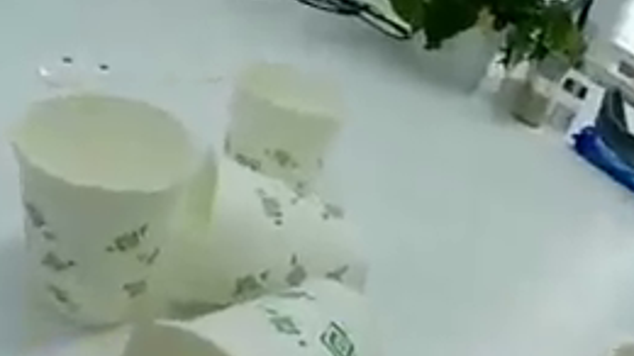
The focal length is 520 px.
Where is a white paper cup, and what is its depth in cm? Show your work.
Location: (286, 118)
Edges: (234, 102), (331, 142)
Size in the image = sqrt((331 - 234)^2 + (142 - 102)^2) = 105 px
Actual size: about 6.0 cm
Depth = focal length * actual size / size in the image = 520 * 6.0 / 105 = 29.7 cm
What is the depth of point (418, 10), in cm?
75.2
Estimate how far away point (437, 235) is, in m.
0.373
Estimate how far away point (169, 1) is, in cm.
72.4
